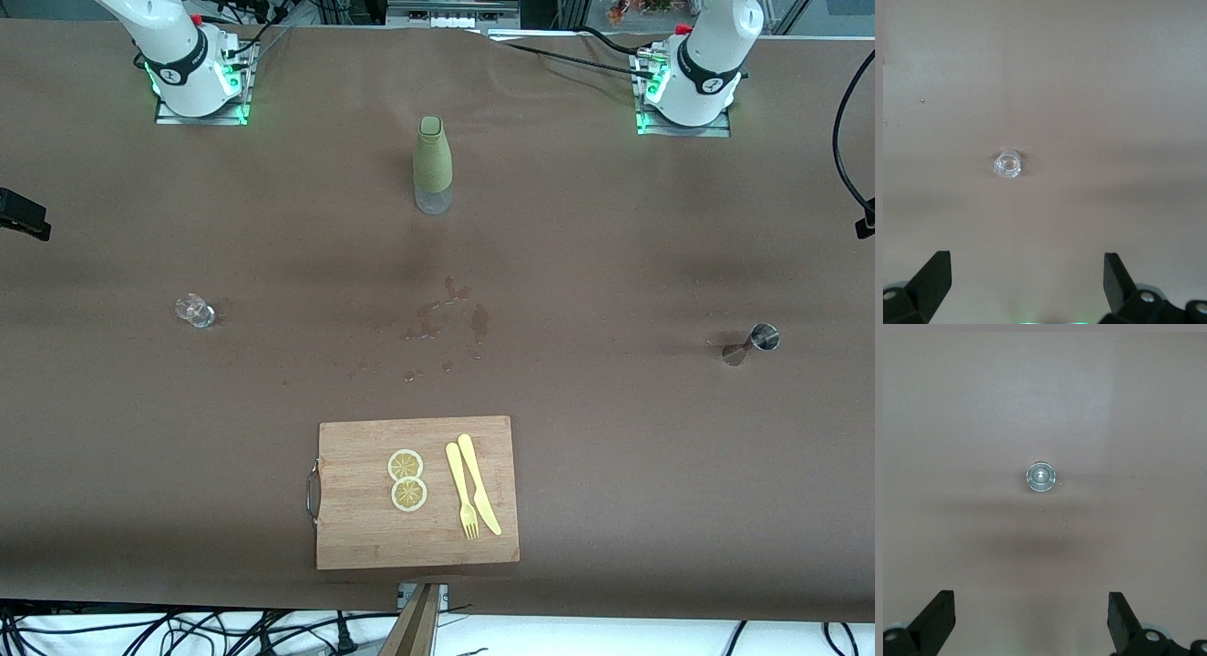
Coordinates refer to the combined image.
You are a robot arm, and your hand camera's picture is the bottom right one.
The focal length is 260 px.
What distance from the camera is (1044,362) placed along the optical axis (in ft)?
1.66

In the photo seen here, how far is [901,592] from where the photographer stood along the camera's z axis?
0.59 m

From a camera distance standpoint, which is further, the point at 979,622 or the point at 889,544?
the point at 979,622

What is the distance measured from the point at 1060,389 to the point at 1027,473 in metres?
0.18

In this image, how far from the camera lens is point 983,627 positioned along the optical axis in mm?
617

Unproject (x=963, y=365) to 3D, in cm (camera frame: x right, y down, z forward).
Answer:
(-15.7, -24.6, 50.3)

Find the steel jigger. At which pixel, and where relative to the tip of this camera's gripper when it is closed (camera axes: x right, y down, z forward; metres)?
[1042, 476], offset (0.003, -0.100, 0.384)

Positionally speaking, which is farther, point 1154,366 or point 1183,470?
point 1183,470

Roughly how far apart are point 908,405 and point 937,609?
497 millimetres

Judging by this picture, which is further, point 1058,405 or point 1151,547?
point 1151,547

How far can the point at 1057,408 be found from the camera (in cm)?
52.3

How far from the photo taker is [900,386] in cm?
50.7

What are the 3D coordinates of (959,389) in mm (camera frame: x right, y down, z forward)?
(-166, -203, 511)

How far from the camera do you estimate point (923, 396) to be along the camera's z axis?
512mm

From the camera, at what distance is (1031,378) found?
1.675ft

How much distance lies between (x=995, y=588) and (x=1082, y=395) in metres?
0.46

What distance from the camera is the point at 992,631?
0.62m

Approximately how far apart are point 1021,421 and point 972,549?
0.30m
